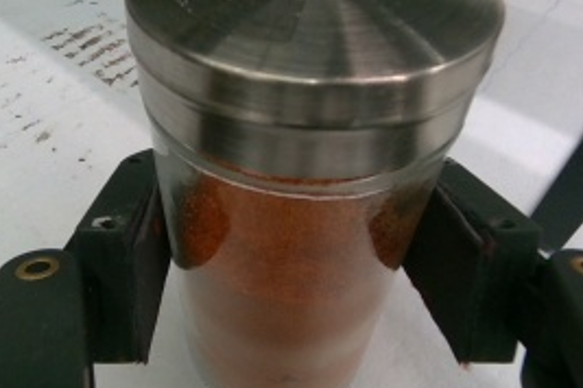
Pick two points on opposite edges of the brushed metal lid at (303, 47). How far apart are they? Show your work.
Actual size ≈ 3.4 cm
Edges: (131, 38), (489, 58)
Size in pixels = √((489 − 131)² + (58 − 38)²) = 359 px
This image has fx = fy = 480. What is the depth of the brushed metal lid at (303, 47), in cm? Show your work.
Distance = focal length × actual size / size in pixels = 480 × 3.4 / 359 = 4.5 cm
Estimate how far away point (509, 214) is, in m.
0.072
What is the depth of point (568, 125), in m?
0.194
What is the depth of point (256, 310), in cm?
6.7
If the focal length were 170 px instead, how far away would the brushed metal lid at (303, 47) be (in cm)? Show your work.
Distance = focal length × actual size / size in pixels = 170 × 3.4 / 359 = 1.6 cm
